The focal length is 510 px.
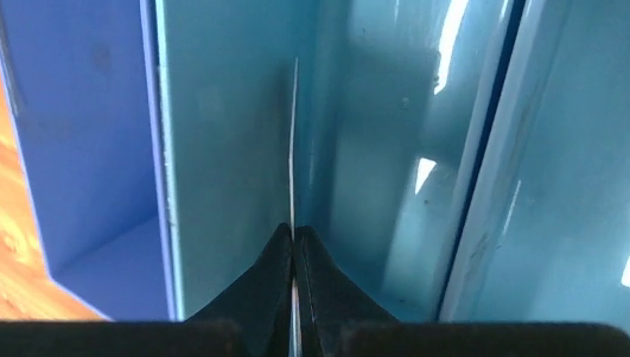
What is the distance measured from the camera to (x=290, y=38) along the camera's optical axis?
0.453 ft

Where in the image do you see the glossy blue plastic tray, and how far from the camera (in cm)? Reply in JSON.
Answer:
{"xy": [84, 97], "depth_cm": 17.7}

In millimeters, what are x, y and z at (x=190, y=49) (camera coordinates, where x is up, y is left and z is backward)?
(28, 27, -110)

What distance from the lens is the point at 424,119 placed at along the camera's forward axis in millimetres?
149

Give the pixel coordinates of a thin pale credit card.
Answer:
(291, 185)

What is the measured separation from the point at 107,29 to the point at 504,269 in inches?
6.07

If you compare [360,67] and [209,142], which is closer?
[209,142]

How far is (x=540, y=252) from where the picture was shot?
0.150 meters

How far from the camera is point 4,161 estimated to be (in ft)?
1.120

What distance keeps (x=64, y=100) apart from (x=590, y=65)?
0.158 m

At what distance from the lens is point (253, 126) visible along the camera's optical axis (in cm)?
13.5

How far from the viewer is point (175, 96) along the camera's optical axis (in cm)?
11.1

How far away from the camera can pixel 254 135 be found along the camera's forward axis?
0.449ft

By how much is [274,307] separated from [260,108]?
6.3 centimetres

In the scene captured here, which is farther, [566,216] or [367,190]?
[367,190]

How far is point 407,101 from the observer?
14.8cm

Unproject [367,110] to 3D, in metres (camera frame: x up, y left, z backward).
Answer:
(0.020, -0.015, -0.154)

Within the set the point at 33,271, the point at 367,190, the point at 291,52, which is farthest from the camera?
the point at 33,271
